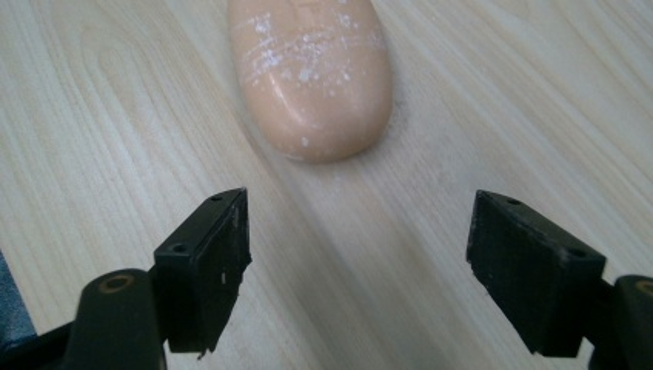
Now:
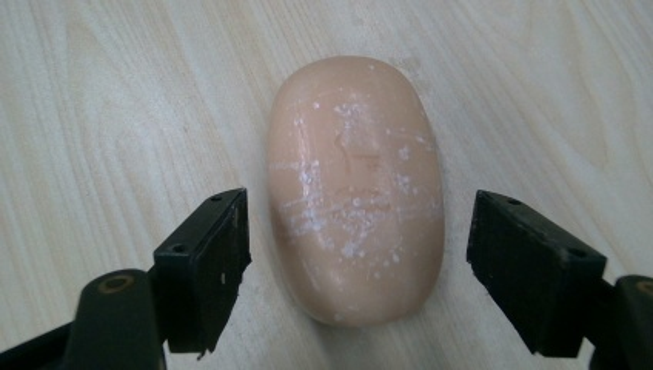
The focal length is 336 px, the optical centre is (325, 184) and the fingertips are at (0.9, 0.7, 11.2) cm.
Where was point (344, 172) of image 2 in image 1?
[293, 18]
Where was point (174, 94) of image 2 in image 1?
[146, 12]
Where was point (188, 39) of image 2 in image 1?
out of view
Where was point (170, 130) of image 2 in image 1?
[145, 41]
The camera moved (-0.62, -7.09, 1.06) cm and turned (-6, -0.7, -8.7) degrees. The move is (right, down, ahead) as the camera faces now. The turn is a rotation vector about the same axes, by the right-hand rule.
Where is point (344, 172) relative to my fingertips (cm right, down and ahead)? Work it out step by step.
Same point in image 1: (293, 18)
Lens distortion: small
Corrected for the turn = (293, 18) rotated by (6, 0.7, 8.7) degrees = (325, -31)
Disparity in y = -31 - 172 = -203 px
Pixels from centre = -31 - 184 = -215 px
Depth = (focal length * move down - pixels from centre * move ahead) / disparity = (336 * (-7.09) - (-215) * 1.06) / (-203) = (-2382.24 - (-227.9)) / (-203) = -2154.34 / (-203) = 10.6 cm
Right of the camera = (x - centre x) * depth / focal length = (344 - 325) * 10.6 / 336 = 0.6 cm
Down from the camera = (y - centre y) * depth / focal length = (172 - 184) * 10.6 / 336 = -0.4 cm
From the fingertips = (right, down, depth) - fingertips = (0.6, -0.4, 10.6) - (0.9, 0.7, 11.2) = (-0.3, -1.1, -0.6) cm
Is that point where the fingertips would close? maybe
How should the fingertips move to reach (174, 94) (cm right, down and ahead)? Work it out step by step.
Same point in image 1: (146, 12)
Lens distortion: small
Corrected for the turn = (146, 12) rotated by (6, 0.7, 8.7) degrees = (172, -61)
Disparity in y = -61 - 94 = -155 px
Pixels from centre = -61 - 184 = -245 px
Depth = (focal length * move down - pixels from centre * move ahead) / disparity = (336 * (-7.09) - (-245) * 1.06) / (-155) = (-2382.24 - (-259.7)) / (-155) = -2122.54 / (-155) = 13.7 cm
Right of the camera = (x - centre x) * depth / focal length = (174 - 325) * 13.7 / 336 = -6.2 cm
Down from the camera = (y - centre y) * depth / focal length = (94 - 184) * 13.7 / 336 = -3.7 cm
From the fingertips = (right, down, depth) - fingertips = (-6.2, -3.7, 13.7) - (0.9, 0.7, 11.2) = (-7.1, -4.4, 2.5) cm
Is that point where the fingertips would close? no
